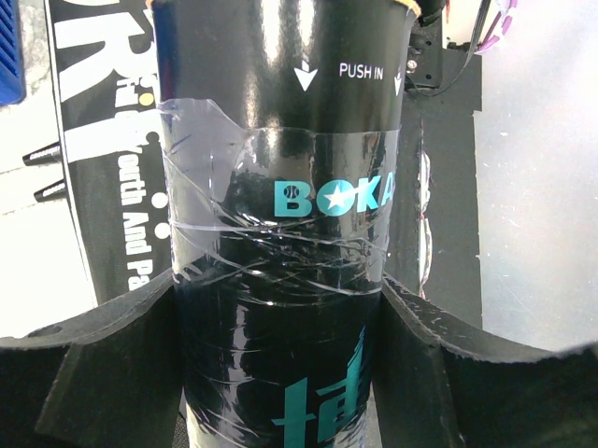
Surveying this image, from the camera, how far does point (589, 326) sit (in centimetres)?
31.5

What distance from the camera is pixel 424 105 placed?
35.6 centimetres

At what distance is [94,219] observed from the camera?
277 mm

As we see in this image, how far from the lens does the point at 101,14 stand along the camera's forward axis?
331 mm

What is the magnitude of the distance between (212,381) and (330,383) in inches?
1.20

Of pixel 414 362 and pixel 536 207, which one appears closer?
pixel 414 362

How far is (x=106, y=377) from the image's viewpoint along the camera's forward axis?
0.072 m

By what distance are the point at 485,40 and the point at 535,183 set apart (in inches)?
6.34

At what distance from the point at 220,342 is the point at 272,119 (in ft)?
0.177

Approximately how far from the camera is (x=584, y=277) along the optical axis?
325 millimetres

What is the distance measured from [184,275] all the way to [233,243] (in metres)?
0.022

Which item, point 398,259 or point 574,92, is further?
point 574,92

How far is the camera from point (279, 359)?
0.285 feet

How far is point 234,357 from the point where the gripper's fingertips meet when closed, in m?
0.063

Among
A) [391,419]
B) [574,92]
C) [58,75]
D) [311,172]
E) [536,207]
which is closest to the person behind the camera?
[311,172]

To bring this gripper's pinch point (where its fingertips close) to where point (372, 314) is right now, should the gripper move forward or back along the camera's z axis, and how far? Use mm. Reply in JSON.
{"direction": "back", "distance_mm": 50}

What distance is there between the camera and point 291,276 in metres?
0.081

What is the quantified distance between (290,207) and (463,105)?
0.348 meters

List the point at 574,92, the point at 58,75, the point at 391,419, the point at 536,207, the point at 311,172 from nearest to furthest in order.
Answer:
the point at 311,172 → the point at 391,419 → the point at 58,75 → the point at 536,207 → the point at 574,92

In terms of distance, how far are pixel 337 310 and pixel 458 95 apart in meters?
0.347

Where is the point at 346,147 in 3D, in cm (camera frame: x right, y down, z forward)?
(1.0, -1.6, 7.6)

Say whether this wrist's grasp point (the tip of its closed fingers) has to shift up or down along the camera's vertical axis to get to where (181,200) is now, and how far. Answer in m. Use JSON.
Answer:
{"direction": "up", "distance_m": 0.024}

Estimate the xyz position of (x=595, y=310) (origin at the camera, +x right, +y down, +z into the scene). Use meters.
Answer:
(0.262, 0.074, 0.318)

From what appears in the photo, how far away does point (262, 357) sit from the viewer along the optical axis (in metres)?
0.087

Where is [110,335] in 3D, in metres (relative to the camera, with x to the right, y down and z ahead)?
(-0.038, 0.022, 0.074)

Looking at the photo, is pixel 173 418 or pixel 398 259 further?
pixel 398 259

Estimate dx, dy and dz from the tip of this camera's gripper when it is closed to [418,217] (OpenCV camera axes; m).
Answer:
(0.114, -0.025, 0.178)
